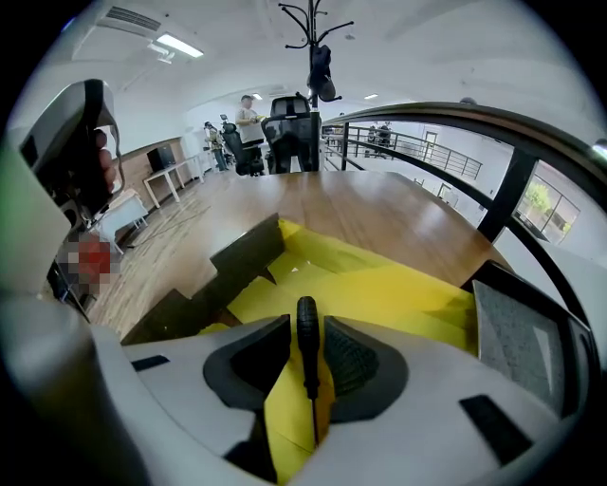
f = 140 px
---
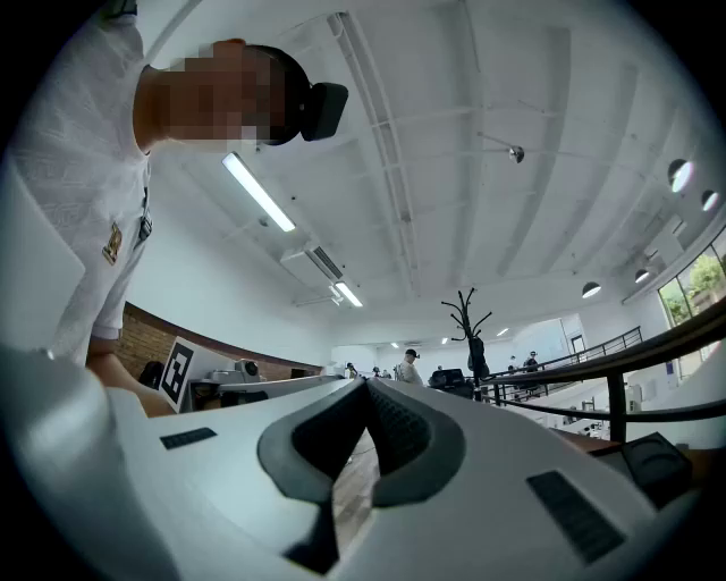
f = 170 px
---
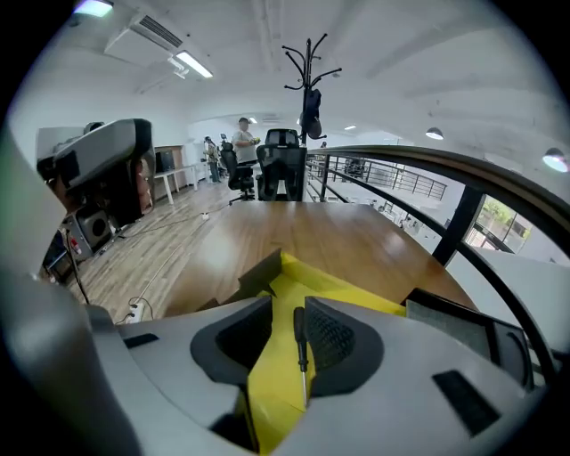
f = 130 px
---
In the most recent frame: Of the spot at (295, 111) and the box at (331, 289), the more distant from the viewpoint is the spot at (295, 111).
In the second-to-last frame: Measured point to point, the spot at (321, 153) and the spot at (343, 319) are 4.77 meters apart.
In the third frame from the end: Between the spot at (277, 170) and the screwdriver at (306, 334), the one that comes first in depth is the screwdriver at (306, 334).
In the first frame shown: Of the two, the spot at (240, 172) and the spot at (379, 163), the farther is the spot at (379, 163).
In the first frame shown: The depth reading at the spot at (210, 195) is 2.57 meters.
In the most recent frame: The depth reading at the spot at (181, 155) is 3.54 meters.
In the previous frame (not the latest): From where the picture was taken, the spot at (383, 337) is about 5.31 meters away.
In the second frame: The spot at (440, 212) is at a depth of 3.08 meters.
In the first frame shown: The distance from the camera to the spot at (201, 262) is 0.18 meters.
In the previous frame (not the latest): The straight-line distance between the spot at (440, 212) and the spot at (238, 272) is 4.43 meters.
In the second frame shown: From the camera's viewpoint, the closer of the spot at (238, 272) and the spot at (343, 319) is the spot at (238, 272).
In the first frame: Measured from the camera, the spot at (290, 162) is 1.32 meters away.
